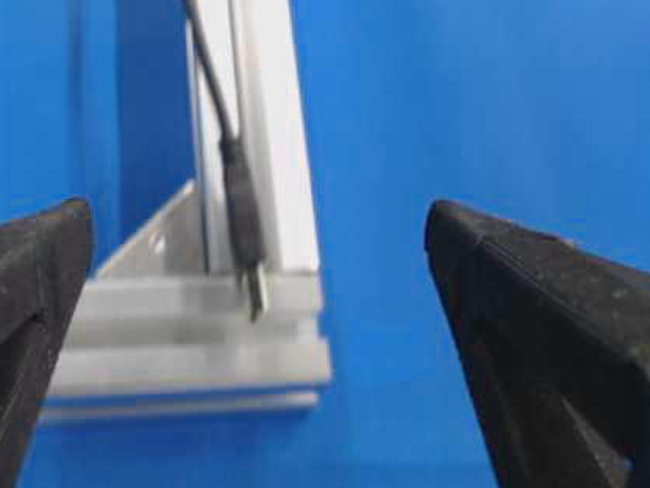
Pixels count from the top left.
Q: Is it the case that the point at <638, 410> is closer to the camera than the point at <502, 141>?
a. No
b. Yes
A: b. Yes
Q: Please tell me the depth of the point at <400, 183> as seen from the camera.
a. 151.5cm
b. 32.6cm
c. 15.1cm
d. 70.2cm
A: b. 32.6cm
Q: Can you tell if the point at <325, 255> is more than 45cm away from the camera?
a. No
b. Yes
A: a. No
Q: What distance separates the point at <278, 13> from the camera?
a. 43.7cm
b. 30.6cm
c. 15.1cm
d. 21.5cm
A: b. 30.6cm
